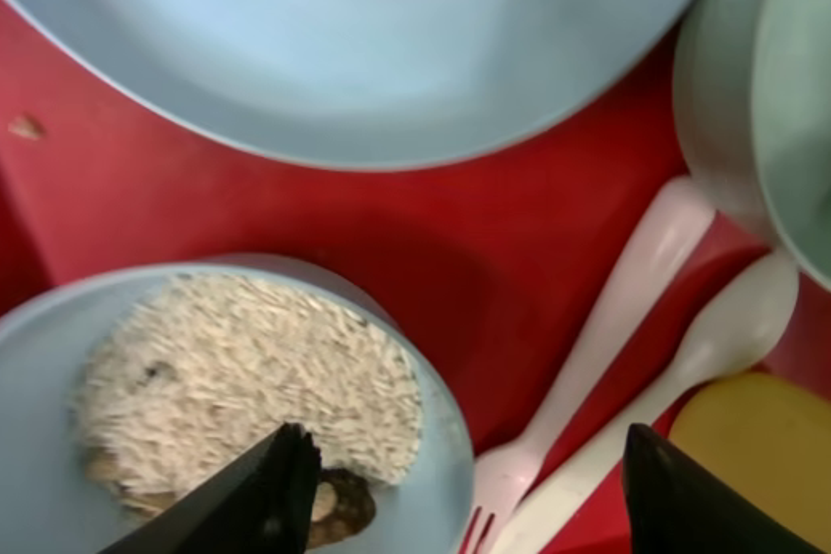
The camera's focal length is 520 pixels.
Prompt: If air were blown at the spoon at (742, 322) from the photo's middle outward, which way would the spoon at (742, 322) be pushed, right or left?
Options: right | left
Response: right

Prompt: Picture a shutter sliding down over the image from the top. Which gets covered first: the spoon at (742, 322) or the white plastic fork at (678, 220)?
Options: the white plastic fork | the spoon
Response: the white plastic fork

Prompt: From which side should air be blown at the white plastic fork at (678, 220) to move it away from the photo's middle, right or left?
Options: left | right
Response: left

Prompt: Dragging the spoon at (742, 322) to the left in the image: toward the centre or away from the centre?
Options: toward the centre | away from the centre
Response: toward the centre

